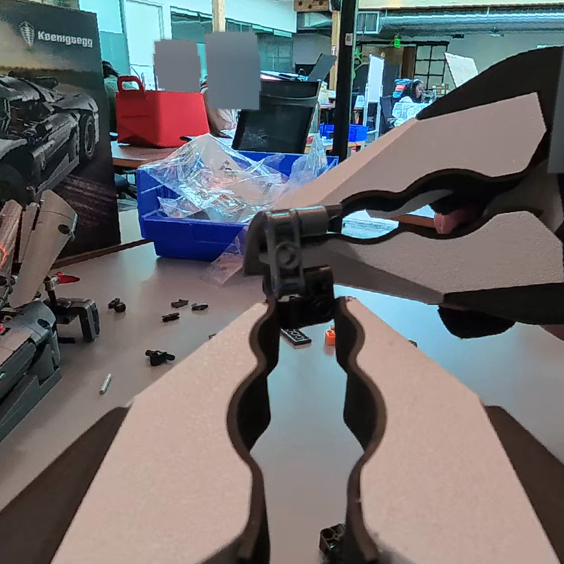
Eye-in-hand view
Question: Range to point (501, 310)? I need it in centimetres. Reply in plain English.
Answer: The estimated depth of point (501, 310) from the camera is 17.0 cm.

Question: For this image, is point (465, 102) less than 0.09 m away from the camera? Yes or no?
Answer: No

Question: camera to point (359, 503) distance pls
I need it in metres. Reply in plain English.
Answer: The distance from the camera to point (359, 503) is 0.071 m.

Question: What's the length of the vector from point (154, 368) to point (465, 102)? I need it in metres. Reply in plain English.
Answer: Going straight from point (154, 368) to point (465, 102) covers 0.293 m.

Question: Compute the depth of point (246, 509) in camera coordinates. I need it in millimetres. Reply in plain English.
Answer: The z-distance from the camera to point (246, 509) is 71 mm.

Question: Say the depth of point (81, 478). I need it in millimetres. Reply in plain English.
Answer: Point (81, 478) lies at roughly 78 mm from the camera.

